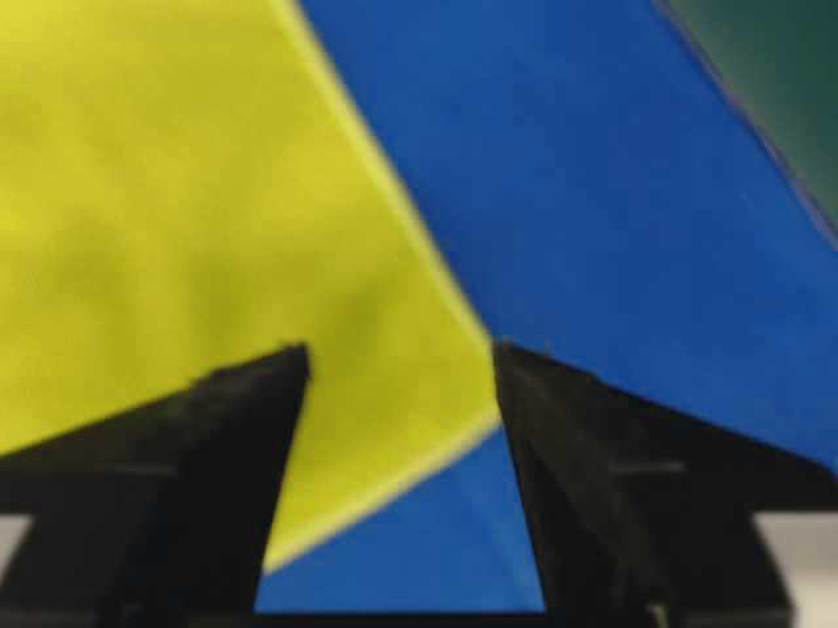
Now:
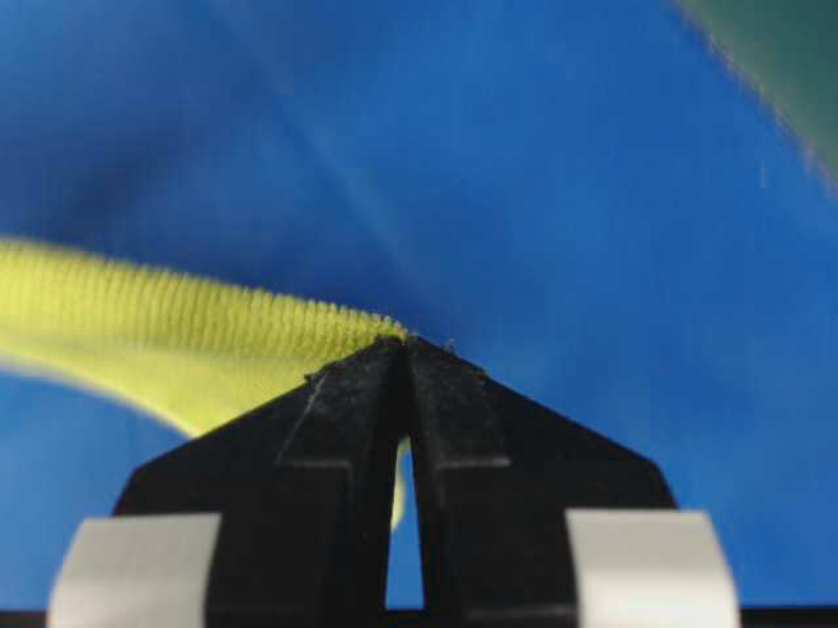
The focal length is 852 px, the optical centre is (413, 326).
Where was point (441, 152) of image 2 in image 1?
[446, 155]
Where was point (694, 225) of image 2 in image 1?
[712, 271]
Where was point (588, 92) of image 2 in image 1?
[613, 113]
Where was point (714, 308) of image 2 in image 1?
[724, 363]
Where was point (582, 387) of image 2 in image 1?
hidden
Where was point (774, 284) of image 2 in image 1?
[792, 346]
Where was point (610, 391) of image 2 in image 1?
hidden
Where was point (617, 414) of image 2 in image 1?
hidden
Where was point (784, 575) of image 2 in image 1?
out of view
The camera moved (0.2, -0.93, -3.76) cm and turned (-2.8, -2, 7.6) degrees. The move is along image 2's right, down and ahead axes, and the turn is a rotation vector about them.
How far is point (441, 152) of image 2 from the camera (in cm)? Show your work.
Same point in image 1: (446, 155)
Lens distortion: small
With the camera's turn undone = (446, 155) rotated by (2.8, 2, -7.6) degrees = (450, 106)
Parallax in y = 106 - 152 = -46 px
Pixels from centre = 106 - 326 = -220 px
Depth = (focal length * move down - pixels from centre * move ahead) / parallax = (852 * (-0.93) - (-220) * (-3.76)) / (-46) = (-792.36 - 827.2) / (-46) = -1619.56 / (-46) = 35.2 cm
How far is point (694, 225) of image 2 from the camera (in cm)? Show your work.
Same point in image 1: (712, 271)
Lens distortion: small
With the camera's turn undone = (712, 271) rotated by (2.8, 2, -7.6) degrees = (735, 186)
Parallax in x = 735 - 694 = 41 px
Pixels from centre = 735 - 413 = 322 px
Depth = (focal length * move right - pixels from centre * move ahead) / parallax = (852 * 0.2 - 322 * (-3.76)) / 41 = (170.4 - (-1210.72)) / 41 = 1381.12 / 41 = 33.7 cm
